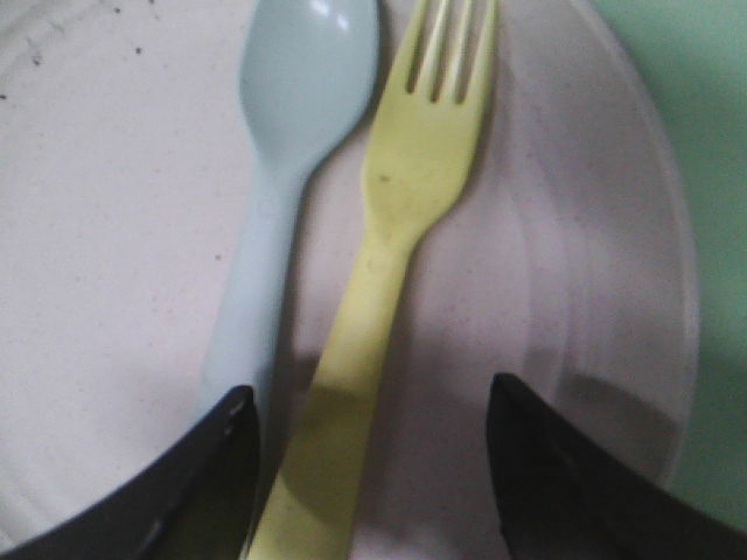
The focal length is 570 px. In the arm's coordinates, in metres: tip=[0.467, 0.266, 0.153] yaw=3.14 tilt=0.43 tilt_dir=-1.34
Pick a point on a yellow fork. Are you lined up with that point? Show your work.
Yellow fork: at (426, 127)
Spot straight below the gripper: (393, 405)
Error right in the image ≈ 0.010 m
Error up in the image ≈ 0.064 m
Image right, in the arm's axes = (cos(yaw), sin(yaw)) = (cos(3.14), sin(3.14)) = (-1.000, 0.002)
Image up, in the arm's axes = (-sin(yaw), cos(yaw)) = (-0.002, -1.000)
Move = error right · image right + error up · image up = 0.010 · (-1.000, 0.002) + 0.064 · (-0.002, -1.000) = (-0.010, -0.064) m
New position = tip + move = (0.467, 0.266) + (-0.010, -0.064) = (0.457, 0.202) m
Length of the move = √((-0.010)² + (-0.064)²) = 0.065 m
Lined up (within 0.02 m)? 0.065 ≥ 0.02, so no
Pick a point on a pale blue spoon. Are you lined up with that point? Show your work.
Pale blue spoon: at (309, 63)
Spot straight below the gripper: (393, 405)
Error right in the image ≈ -0.016 m
Error up in the image ≈ 0.080 m
Image right, in the arm's axes = (cos(yaw), sin(yaw)) = (cos(3.14), sin(3.14)) = (-1.000, 0.002)
Image up, in the arm's axes = (-sin(yaw), cos(yaw)) = (-0.002, -1.000)
Move = error right · image right + error up · image up = -0.016 · (-1.000, 0.002) + 0.080 · (-0.002, -1.000) = (0.016, -0.080) m
New position = tip + move = (0.467, 0.266) + (0.016, -0.080) = (0.483, 0.186) m
Length of the move = √(0.016² + (-0.080)²) = 0.082 m
Lined up (within 0.02 m)? 0.082 ≥ 0.02, so no
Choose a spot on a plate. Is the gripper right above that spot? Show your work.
Plate: at (553, 279)
Spot straight below the gripper: (393, 405)
Error right in the image ≈ 0.038 m
Error up in the image ≈ 0.029 m
Image right, in the arm's axes = (cos(yaw), sin(yaw)) = (cos(3.14), sin(3.14)) = (-1.000, 0.002)
Image up, in the arm's axes = (-sin(yaw), cos(yaw)) = (-0.002, -1.000)
Move = error right · image right + error up · image up = 0.038 · (-1.000, 0.002) + 0.029 · (-0.002, -1.000) = (-0.038, -0.029) m
New position = tip + move = (0.467, 0.266) + (-0.038, -0.029) = (0.429, 0.237) m
Length of the move = √((-0.038)² + (-0.029)²) = 0.048 m
Lined up (within 0.02 m)? 0.048 ≥ 0.02, so no
